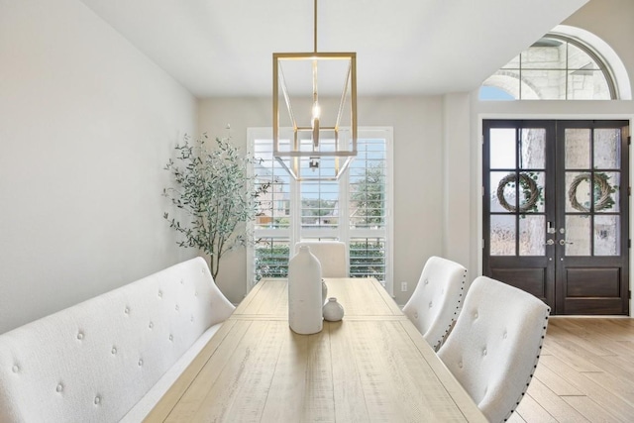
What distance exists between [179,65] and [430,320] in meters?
2.92

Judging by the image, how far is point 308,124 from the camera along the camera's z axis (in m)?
4.25

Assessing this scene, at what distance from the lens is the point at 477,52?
9.57 ft

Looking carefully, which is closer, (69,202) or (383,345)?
(383,345)

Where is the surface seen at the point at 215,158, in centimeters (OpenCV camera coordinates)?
(-101, -53, 356)

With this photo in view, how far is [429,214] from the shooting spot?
13.5 ft

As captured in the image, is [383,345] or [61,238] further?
[61,238]

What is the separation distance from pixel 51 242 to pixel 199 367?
4.21 ft

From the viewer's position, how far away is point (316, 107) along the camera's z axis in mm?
1606

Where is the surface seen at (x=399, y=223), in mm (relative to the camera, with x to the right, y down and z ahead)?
(954, 137, 4113)

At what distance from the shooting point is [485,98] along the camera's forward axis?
406cm

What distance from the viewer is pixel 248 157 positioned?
13.5ft

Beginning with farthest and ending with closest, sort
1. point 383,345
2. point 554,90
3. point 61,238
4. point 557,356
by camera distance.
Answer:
1. point 554,90
2. point 557,356
3. point 61,238
4. point 383,345

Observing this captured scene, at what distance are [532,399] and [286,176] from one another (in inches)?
120

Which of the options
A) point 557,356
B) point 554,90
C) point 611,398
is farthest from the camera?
point 554,90

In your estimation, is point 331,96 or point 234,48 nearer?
point 234,48

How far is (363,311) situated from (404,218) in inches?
92.0

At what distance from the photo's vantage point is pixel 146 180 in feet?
9.68

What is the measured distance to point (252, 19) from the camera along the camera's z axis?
2404 millimetres

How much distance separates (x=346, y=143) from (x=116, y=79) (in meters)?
2.49

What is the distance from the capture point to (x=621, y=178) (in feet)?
13.1

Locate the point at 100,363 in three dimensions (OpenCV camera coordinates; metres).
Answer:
(-0.84, 0.59, 1.39)

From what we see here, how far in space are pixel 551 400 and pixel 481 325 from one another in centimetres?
142
